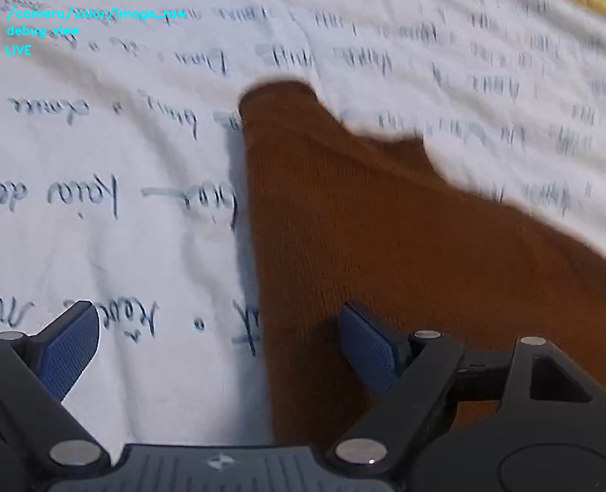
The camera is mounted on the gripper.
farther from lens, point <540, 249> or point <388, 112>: point <388, 112>
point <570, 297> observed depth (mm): 228
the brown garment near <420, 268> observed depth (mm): 214
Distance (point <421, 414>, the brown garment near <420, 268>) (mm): 143
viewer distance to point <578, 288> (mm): 232
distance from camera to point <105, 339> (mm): 185
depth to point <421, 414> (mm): 75
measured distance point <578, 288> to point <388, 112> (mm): 168
